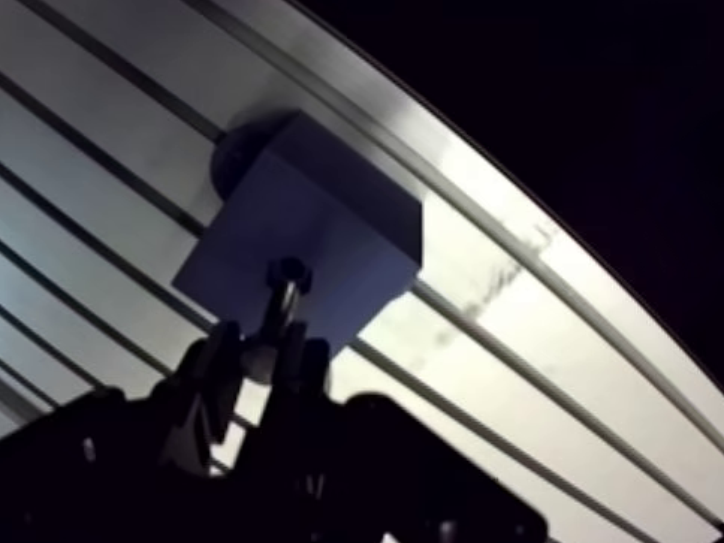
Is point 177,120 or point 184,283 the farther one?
point 177,120

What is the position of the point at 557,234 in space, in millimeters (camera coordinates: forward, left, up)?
(279, -99, 19)

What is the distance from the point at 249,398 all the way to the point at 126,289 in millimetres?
102

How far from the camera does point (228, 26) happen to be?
0.252 m

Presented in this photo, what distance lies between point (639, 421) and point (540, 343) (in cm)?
9.8

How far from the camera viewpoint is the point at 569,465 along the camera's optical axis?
350 millimetres

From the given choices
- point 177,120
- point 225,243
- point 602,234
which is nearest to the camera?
point 225,243

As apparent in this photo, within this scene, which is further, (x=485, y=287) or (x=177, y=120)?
(x=485, y=287)

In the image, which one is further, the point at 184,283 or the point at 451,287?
the point at 451,287

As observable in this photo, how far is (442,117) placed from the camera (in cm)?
26.5

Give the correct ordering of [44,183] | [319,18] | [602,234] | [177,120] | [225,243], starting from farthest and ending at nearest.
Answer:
1. [602,234]
2. [44,183]
3. [177,120]
4. [319,18]
5. [225,243]

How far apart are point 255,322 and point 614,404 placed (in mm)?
227

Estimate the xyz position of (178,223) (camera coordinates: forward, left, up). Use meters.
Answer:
(0.298, 0.099, 0.026)

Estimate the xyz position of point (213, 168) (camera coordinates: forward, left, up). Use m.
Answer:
(0.270, 0.072, 0.050)

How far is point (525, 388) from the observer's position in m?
0.323

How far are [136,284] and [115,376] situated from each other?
78mm

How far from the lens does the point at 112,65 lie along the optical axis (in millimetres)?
263

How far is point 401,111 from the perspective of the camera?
0.259 metres

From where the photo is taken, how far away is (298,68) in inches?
10.23

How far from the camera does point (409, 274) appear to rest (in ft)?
0.718

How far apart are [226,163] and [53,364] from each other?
21.0 centimetres

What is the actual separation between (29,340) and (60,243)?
0.091 metres

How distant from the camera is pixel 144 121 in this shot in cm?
27.2
